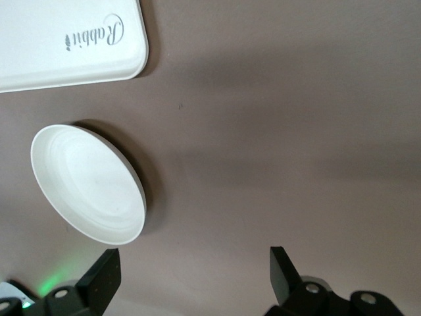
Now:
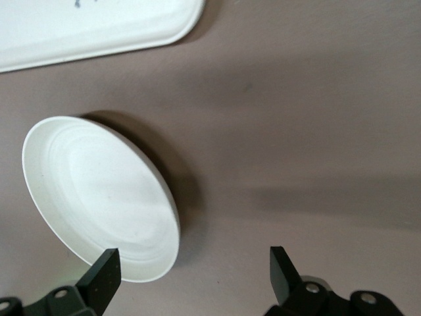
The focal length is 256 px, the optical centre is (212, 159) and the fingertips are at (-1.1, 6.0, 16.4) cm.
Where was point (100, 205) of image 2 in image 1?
[90, 188]
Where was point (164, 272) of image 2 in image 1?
[136, 235]
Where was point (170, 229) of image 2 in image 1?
[140, 204]
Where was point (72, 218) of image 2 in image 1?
[69, 199]
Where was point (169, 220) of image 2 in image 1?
[139, 198]
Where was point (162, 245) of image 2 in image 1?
[135, 216]
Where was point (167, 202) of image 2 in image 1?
[137, 185]
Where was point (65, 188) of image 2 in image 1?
[63, 176]
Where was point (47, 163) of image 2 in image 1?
[49, 157]
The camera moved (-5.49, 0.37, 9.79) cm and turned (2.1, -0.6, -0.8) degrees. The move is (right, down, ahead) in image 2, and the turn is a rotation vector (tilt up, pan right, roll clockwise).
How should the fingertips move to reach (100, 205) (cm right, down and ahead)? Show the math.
Same point in image 1: (90, 188)
Lens distortion: small
Corrected for the turn = (90, 188) rotated by (-2.1, 0.6, 0.8) degrees = (92, 196)
Parallax in y = 196 - 205 = -9 px, too small to triangulate
Estimated depth ≈ 29.6 cm
Right of the camera = (x - centre x) × depth / focal length = (100 - 212) × 29.6 / 256 = -13.0 cm
Down from the camera = (y - centre y) × depth / focal length = (205 - 159) × 29.6 / 256 = 5.3 cm
Offset = (right, down, depth) - fingertips = (-13.0, 5.3, 29.6) - (-1.1, 6.0, 16.4) = (-11.9, -0.7, 13.2) cm
Between the fingers? no
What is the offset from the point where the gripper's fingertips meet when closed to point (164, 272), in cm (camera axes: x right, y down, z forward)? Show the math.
Same point in image 1: (136, 235)
Lens distortion: small
Corrected for the turn = (136, 235) rotated by (-2.1, 0.6, 0.8) degrees = (137, 244)
Parallax in y = 244 - 272 = -28 px
Pixels from centre = 244 - 159 = 85 px
Depth = (focal length × move down - pixels from centre × move ahead) / parallax = (256 × 0.37 - 85 × 9.79) / (-28) = (94.72 - 832.15) / (-28) = -737.43 / (-28) = 26.3 cm
Right of the camera = (x - centre x) × depth / focal length = (164 - 212) × 26.3 / 256 = -4.9 cm
Down from the camera = (y - centre y) × depth / focal length = (272 - 159) × 26.3 / 256 = 11.6 cm
Offset = (right, down, depth) - fingertips = (-4.9, 11.6, 26.3) - (-1.1, 6.0, 16.4) = (-3.8, 5.6, 9.9) cm
Between the fingers? no
